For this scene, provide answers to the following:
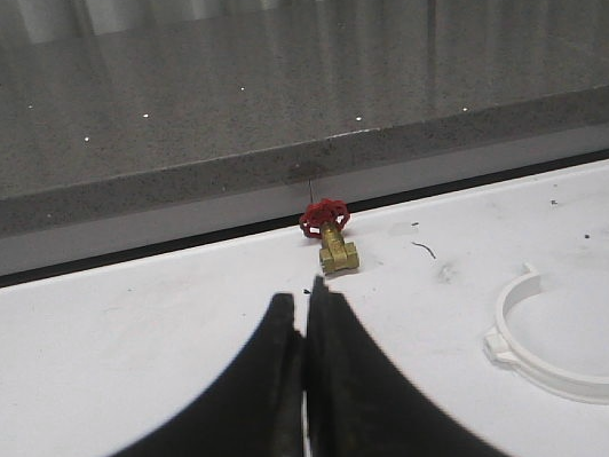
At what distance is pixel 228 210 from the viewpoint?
0.593 m

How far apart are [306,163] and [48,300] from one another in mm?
283

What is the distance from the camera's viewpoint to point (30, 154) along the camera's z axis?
61.4 centimetres

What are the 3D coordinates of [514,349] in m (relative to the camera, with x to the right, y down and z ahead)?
(0.151, 0.087, 0.409)

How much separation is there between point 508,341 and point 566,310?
0.251 ft

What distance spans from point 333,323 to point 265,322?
0.045 ft

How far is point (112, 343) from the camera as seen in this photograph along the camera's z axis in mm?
491

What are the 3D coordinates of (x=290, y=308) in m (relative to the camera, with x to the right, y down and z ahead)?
(-0.003, 0.016, 0.116)

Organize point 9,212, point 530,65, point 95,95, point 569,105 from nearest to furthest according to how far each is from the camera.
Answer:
point 9,212 < point 569,105 < point 530,65 < point 95,95

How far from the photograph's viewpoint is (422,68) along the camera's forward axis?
0.698 meters

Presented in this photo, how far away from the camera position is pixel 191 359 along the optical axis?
46.4 cm

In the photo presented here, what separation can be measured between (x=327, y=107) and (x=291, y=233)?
0.497 feet

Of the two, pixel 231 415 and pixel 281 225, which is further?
pixel 281 225

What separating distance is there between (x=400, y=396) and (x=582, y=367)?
38.6 centimetres

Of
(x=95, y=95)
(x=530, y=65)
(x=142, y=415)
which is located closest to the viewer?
(x=142, y=415)

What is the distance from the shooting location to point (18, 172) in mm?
578

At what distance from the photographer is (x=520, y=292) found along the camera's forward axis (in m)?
0.468

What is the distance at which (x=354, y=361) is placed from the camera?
9.2 cm

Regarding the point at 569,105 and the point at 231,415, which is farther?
the point at 569,105

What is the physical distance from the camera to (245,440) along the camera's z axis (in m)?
0.070

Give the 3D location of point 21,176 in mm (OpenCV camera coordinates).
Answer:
(-284, -52, 569)

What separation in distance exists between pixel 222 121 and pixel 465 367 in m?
0.370

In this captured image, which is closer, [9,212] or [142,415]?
[142,415]
